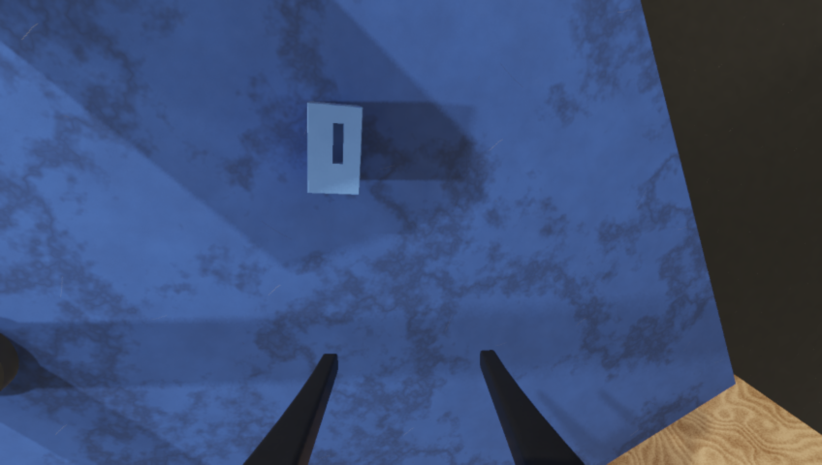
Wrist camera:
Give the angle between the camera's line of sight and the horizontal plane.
66°
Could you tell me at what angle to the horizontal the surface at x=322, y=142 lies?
0°
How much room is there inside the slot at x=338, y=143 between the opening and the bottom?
1 centimeter
